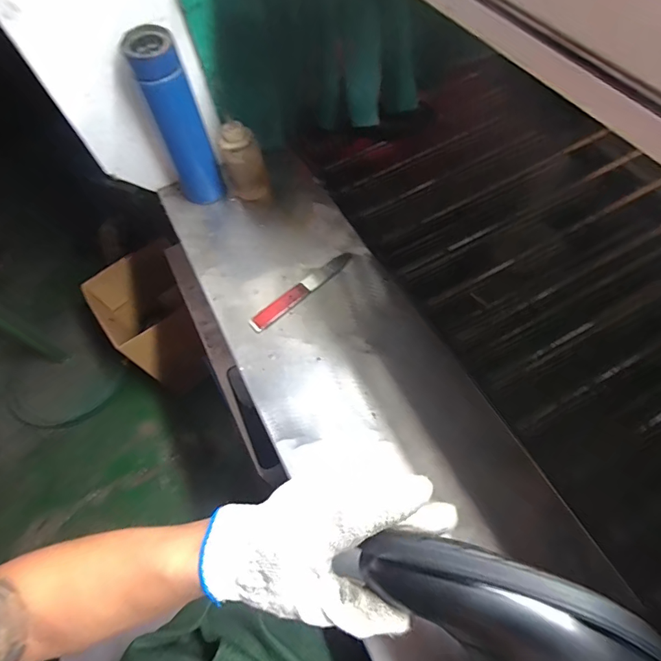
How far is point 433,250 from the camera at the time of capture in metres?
0.620

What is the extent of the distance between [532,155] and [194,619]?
2.710 ft

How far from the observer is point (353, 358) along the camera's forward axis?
1.656 ft

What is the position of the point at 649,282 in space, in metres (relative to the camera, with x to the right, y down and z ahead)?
(0.424, -0.063, 0.553)

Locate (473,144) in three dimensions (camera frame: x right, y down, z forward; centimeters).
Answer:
(24.8, -32.4, 72.2)

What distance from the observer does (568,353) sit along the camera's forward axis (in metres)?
0.524

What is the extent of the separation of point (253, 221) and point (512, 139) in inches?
18.75

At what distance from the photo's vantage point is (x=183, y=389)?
1236mm

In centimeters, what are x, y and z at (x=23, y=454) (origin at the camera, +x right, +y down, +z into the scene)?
(-94.9, 38.3, 128.2)

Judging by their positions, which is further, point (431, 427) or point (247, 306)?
point (247, 306)

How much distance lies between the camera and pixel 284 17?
1.897ft

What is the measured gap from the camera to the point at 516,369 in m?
0.518

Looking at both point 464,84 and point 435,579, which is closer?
point 435,579

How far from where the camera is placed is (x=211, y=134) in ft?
2.043

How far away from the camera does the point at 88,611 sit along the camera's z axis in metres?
0.326

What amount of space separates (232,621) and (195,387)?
85.1cm

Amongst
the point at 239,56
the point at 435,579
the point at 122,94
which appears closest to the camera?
the point at 435,579

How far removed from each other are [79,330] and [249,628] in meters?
1.264

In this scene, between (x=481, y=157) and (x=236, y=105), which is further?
(x=481, y=157)

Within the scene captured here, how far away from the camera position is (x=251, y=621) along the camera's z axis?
0.442 m

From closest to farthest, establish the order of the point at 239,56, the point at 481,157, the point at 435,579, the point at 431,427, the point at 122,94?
the point at 435,579 → the point at 431,427 → the point at 122,94 → the point at 239,56 → the point at 481,157

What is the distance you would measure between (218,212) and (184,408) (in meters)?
0.757

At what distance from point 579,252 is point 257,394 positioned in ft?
1.622
